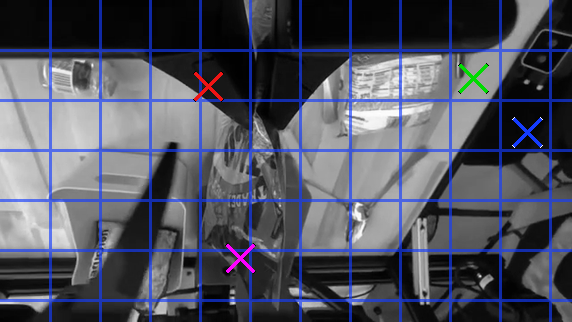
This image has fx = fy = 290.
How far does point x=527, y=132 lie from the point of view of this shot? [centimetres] Point x=527, y=132 is at a depth of 69.0 centimeters.
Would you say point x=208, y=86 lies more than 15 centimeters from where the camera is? No
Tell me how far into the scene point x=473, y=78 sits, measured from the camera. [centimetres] Measured from the camera, point x=473, y=78 is 38.4 centimeters away.
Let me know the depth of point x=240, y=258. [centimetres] Looking through the camera, point x=240, y=258 is about 10.9 centimeters away.
